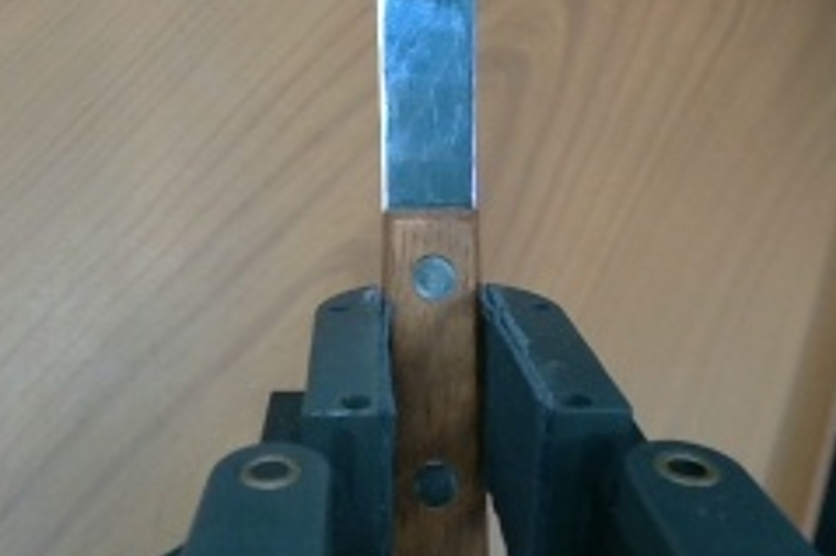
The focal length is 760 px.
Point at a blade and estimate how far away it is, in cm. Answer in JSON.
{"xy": [414, 176], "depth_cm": 10.3}
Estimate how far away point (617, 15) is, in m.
0.263
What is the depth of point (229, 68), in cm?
21.3
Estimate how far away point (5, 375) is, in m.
0.162
